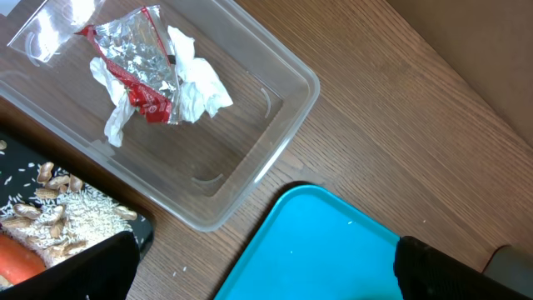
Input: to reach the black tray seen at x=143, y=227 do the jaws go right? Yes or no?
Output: no
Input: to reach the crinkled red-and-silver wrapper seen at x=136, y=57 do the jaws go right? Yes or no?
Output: no
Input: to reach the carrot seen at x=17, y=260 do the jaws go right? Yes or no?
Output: no
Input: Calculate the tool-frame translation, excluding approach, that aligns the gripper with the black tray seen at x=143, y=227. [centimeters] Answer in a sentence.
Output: To center the black tray seen at x=143, y=227 on the tool axis, the gripper moves 14.8 cm left and 15.1 cm down.
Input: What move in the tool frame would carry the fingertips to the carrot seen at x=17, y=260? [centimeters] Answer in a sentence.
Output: In the end effector's own frame, reaching the carrot seen at x=17, y=260 takes a move of 26.5 cm left, 15.7 cm down and 13.2 cm forward.
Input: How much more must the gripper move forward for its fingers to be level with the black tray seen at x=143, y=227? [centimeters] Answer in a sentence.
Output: Along where the gripper points, the separation between its tips and the black tray seen at x=143, y=227 is 17.7 cm.
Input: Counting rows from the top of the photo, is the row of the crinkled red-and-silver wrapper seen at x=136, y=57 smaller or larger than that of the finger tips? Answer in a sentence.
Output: The row number is smaller for the crinkled red-and-silver wrapper seen at x=136, y=57.
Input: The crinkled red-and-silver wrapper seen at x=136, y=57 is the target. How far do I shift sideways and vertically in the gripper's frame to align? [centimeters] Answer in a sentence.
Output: To line the gripper up with the crinkled red-and-silver wrapper seen at x=136, y=57 in its own frame, it should move 13.3 cm left and 3.6 cm up.
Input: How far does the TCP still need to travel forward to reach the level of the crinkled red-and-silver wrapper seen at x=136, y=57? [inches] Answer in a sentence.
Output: Only counting the approach direction, the crinkled red-and-silver wrapper seen at x=136, y=57 is forward of the fingertip plane by 8.5 in.
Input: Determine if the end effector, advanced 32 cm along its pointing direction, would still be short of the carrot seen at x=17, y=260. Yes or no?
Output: no
